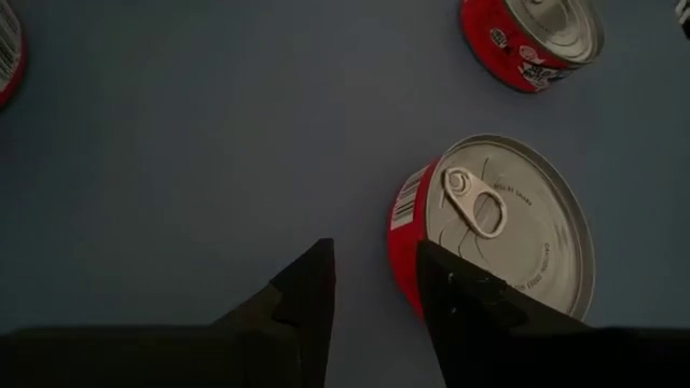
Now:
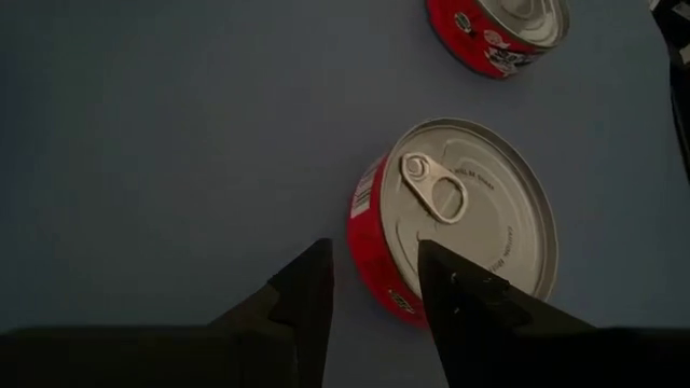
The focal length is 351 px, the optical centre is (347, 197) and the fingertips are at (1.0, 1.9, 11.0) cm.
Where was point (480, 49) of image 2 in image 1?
[514, 64]
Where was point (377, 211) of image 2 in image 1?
[423, 226]
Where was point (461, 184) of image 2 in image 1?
[501, 200]
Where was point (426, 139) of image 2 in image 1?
[467, 154]
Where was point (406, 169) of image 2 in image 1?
[449, 184]
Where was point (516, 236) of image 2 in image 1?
[553, 253]
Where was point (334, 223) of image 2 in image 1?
[369, 232]
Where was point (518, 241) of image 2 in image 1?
[554, 258]
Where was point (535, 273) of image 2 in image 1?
[571, 289]
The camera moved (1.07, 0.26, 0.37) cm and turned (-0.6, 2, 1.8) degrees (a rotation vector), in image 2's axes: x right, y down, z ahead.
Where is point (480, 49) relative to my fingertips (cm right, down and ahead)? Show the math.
Same point in image 1: (514, 64)
Lens distortion: small
Without the rotation = (514, 64) rotated by (0.6, -2, -1.8) degrees = (496, 57)
Disparity in x = 496 - 480 = 16 px
Pixels from centre = 496 - 347 = 149 px
Depth = (focal length * move right - pixels from centre * move ahead) / disparity = (351 * 1.07 - 149 * 0.37) / 16 = (375.57 - 55.13) / 16 = 320.44 / 16 = 20.0 cm
Right of the camera = (x - centre x) * depth / focal length = (480 - 347) * 20.0 / 351 = 7.6 cm
Down from the camera = (y - centre y) * depth / focal length = (49 - 197) * 20.0 / 351 = -8.4 cm
Offset = (right, down, depth) - fingertips = (7.6, -8.4, 20.0) - (1.0, 1.9, 11.0) = (6.6, -10.3, 9.0) cm
Would the fingertips close on that exact spot? no
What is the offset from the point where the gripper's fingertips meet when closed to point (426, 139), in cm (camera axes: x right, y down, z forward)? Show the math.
Same point in image 1: (467, 154)
Lens distortion: small
Without the rotation = (467, 154) rotated by (0.6, -2, -1.8) degrees = (452, 147)
Disparity in x = 452 - 426 = 26 px
Pixels from centre = 452 - 347 = 105 px
Depth = (focal length * move right - pixels from centre * move ahead) / disparity = (351 * 1.07 - 105 * 0.37) / 26 = (375.57 - 38.85) / 26 = 336.72 / 26 = 13.0 cm
Right of the camera = (x - centre x) * depth / focal length = (426 - 347) * 13.0 / 351 = 2.9 cm
Down from the camera = (y - centre y) * depth / focal length = (139 - 197) * 13.0 / 351 = -2.1 cm
Offset = (right, down, depth) - fingertips = (2.9, -2.1, 13.0) - (1.0, 1.9, 11.0) = (1.9, -4.0, 2.0) cm
Would the fingertips close on that exact spot? no
